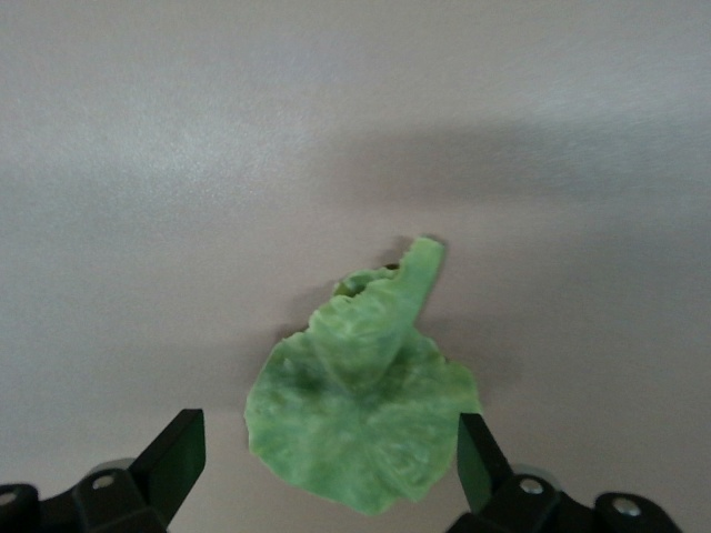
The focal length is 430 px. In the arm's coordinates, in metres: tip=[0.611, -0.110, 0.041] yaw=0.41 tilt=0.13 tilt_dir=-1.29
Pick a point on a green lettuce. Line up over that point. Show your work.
Green lettuce: pixel (361, 416)
Spot straight below the gripper: (337, 389)
Offset right in the image ≈ 0.010 m
Offset up in the image ≈ -0.016 m
Image right, in the arm's axes = (cos(yaw), sin(yaw)) = (cos(0.41), sin(0.41)) = (0.917, 0.399)
Image up, in the arm's axes = (-sin(yaw), cos(yaw)) = (-0.399, 0.917)
Move = offset right × image right + offset up × image up = 0.010 × (0.917, 0.399) + (-0.016) × (-0.399, 0.917) = (0.016, -0.011) m
Goal = tip + move = (0.611, -0.110) + (0.016, -0.011) = (0.627, -0.121) m
Distance to move = √(0.016² + (-0.011)²) = 0.019 m
Already lined up (within 0.02 m)? 0.019 < 0.02, so yes
